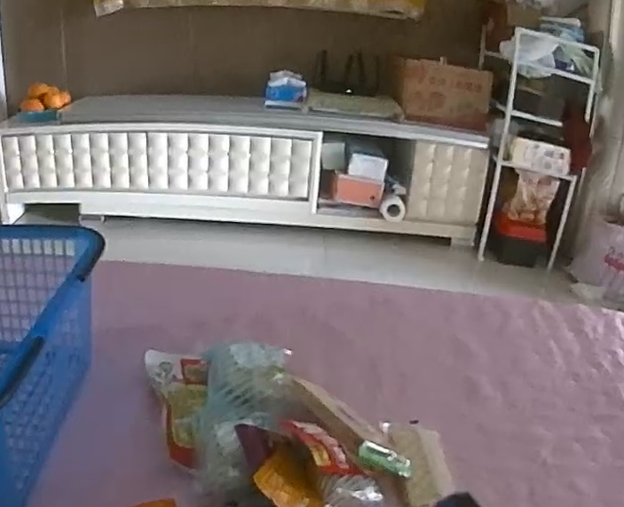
the point at 430,263 depth (from camera) (metres): 1.802
camera-nearest of the point at 383,302 and the point at 37,342: point at 37,342
the point at 398,36 distance from viewpoint (metres): 1.897
range to the point at 339,336 (metres): 0.588
farther from lens, the point at 177,287 or the point at 114,212: point at 114,212
